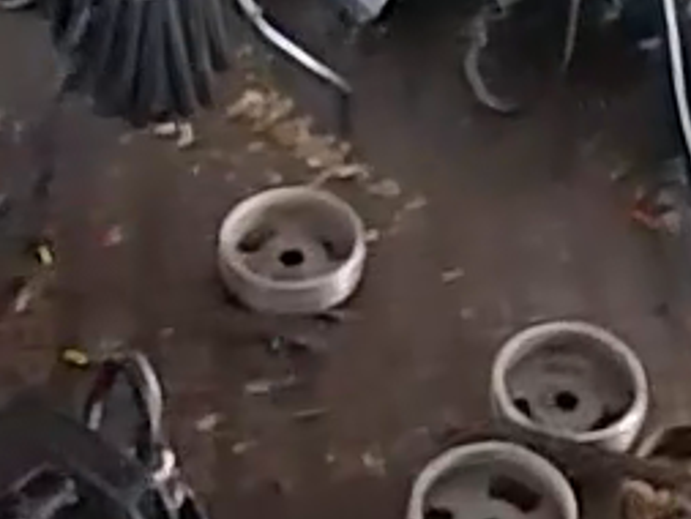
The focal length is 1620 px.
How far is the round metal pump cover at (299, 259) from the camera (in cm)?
103.0
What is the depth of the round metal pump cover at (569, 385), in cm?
96.0
